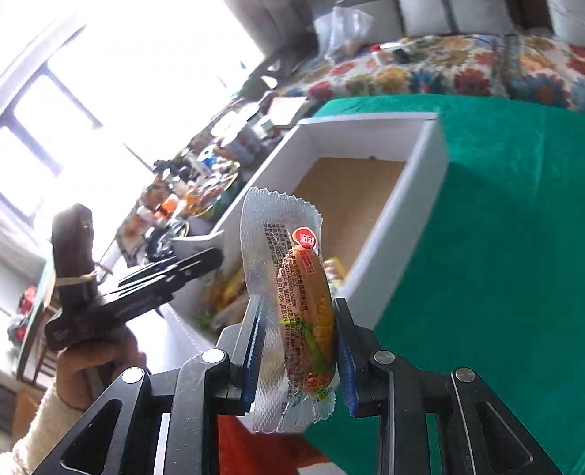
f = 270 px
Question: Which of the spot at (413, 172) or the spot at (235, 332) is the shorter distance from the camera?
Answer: The spot at (235, 332).

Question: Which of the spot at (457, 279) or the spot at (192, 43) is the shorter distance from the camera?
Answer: The spot at (457, 279).

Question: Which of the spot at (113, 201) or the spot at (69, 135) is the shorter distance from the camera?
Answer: The spot at (69, 135).

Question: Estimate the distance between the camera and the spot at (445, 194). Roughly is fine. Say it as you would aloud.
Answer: Thirty-seven centimetres.

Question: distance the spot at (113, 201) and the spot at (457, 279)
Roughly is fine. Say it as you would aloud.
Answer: Three hundred twenty-six centimetres.

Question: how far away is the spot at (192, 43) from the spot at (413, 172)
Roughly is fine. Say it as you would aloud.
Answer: Two hundred ninety-seven centimetres.

